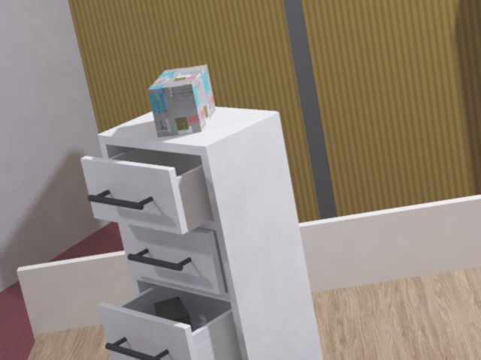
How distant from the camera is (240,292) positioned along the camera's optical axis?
5.934 feet

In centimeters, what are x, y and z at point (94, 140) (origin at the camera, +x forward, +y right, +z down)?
(547.0, -69.1, -18.7)

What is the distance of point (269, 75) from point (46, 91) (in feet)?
3.44

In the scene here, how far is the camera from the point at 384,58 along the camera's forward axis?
4.53m

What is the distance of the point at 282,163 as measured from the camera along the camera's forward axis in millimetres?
1849

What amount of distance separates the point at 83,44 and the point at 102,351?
321.8cm

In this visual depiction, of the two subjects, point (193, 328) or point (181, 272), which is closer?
point (181, 272)

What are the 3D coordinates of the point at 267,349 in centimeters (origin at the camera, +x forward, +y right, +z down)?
(186.7, 4.4, 27.4)

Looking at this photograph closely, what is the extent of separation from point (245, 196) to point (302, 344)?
299 mm

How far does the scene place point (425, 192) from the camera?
465.7cm

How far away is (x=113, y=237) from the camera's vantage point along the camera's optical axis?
5376 millimetres

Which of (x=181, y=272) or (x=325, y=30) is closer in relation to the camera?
(x=181, y=272)

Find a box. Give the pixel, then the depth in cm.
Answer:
(182, 100), 179.2 cm

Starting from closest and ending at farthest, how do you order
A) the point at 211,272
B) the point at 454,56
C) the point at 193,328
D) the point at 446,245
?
the point at 211,272, the point at 193,328, the point at 446,245, the point at 454,56

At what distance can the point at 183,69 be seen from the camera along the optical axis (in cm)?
188.5

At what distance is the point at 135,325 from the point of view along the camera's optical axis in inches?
72.86

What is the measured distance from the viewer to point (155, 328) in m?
1.81

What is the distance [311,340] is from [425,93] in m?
2.69
